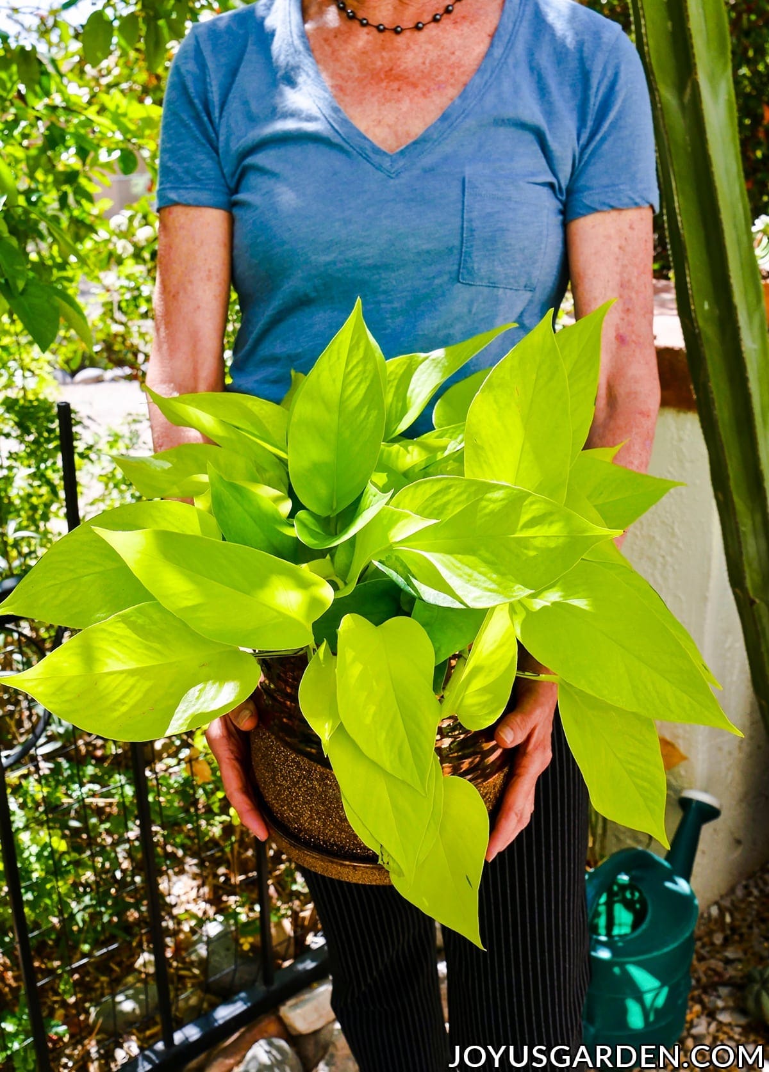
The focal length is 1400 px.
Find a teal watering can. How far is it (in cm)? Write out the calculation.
Position in the image: (644, 938)
Opposite edges: (620, 1043), (686, 790)
Size in the image = √((686 − 620)² + (1043 − 790)²) = 261 px
Physical size ≈ 32.2 cm
Distance from the camera = focal length × physical size / size in the image = 1400 × 32.2 / 261 = 172.7 cm
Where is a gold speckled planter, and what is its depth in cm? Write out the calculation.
Position in the image: (318, 784)
Opposite edges: (253, 769), (498, 796)
Size in the image = √((498 − 253)² + (796 − 769)²) = 246 px
Physical size ≈ 18.6 cm
Distance from the camera = focal length × physical size / size in the image = 1400 × 18.6 / 246 = 105.9 cm
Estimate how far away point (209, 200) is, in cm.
129.6
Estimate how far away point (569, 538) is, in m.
0.909
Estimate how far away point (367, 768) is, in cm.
94.6
